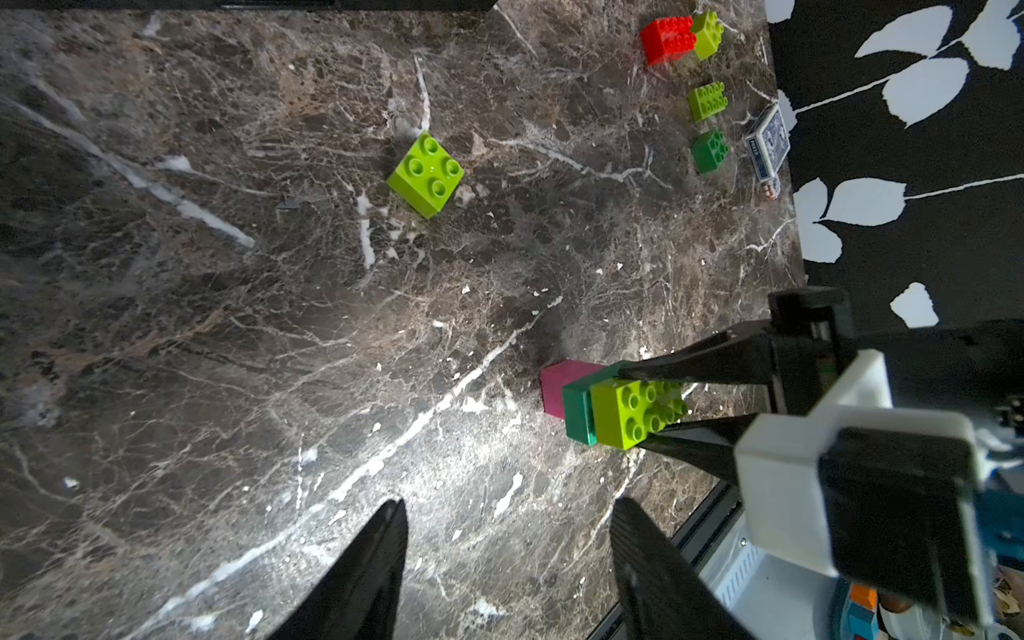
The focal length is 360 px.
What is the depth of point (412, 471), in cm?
21.1
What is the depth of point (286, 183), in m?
0.182
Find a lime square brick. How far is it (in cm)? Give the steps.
Location: (428, 174)
Opposite edges: (406, 201), (446, 152)
Size in the image = √((446 − 406)² + (201 − 152)²) = 63 px
True size ≈ 3.6 cm
Distance = focal length × true size / size in the image = 360 × 3.6 / 63 = 20.6 cm
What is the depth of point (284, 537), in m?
0.174
